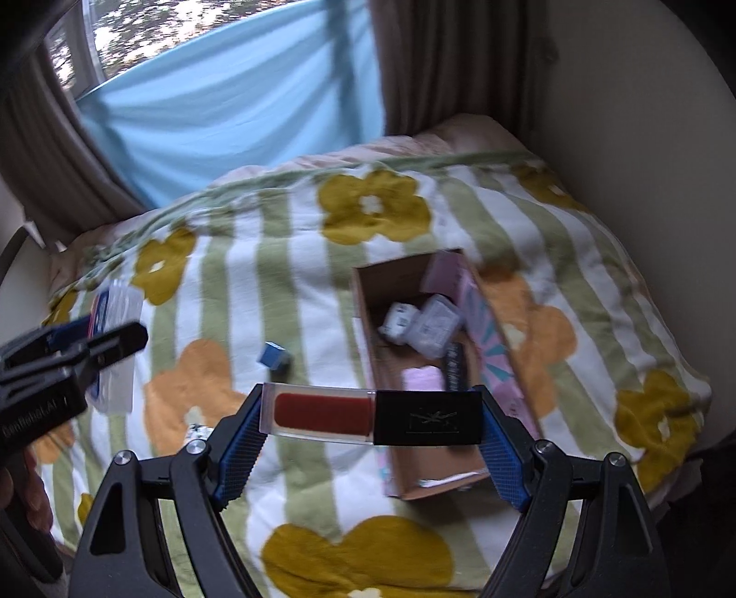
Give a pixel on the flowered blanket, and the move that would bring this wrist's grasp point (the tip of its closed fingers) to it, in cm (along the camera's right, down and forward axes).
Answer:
(276,276), offset (-17.4, -10.5, 38.1)

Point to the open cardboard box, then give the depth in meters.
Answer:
(413, 368), 0.392 meters

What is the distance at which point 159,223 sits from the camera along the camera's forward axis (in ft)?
2.129

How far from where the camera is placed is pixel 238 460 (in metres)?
0.071

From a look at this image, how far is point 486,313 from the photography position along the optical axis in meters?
0.360

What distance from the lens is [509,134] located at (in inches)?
27.38

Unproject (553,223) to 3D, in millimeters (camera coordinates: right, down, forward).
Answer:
(382, -184, 467)

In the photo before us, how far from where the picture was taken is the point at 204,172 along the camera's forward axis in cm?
88.9

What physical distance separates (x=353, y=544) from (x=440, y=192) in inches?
26.00

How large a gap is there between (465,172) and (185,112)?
0.990m

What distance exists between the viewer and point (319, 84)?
75.7 centimetres

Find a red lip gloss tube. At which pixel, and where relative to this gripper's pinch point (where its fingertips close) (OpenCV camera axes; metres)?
(368, 416), offset (-0.001, -0.001, -0.037)

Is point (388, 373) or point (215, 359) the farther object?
point (215, 359)

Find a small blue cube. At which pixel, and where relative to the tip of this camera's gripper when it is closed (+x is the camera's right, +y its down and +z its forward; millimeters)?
(274, 355), offset (-146, 30, 290)

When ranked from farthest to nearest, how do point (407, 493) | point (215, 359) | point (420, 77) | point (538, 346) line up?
point (420, 77)
point (215, 359)
point (538, 346)
point (407, 493)

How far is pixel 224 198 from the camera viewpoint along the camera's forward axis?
648 millimetres

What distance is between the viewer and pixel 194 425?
37.4cm

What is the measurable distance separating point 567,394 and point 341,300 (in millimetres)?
418

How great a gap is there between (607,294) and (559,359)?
0.670ft

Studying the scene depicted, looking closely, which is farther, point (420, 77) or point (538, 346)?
point (420, 77)

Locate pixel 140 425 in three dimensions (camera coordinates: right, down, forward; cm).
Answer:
(-42.9, 21.4, 37.0)
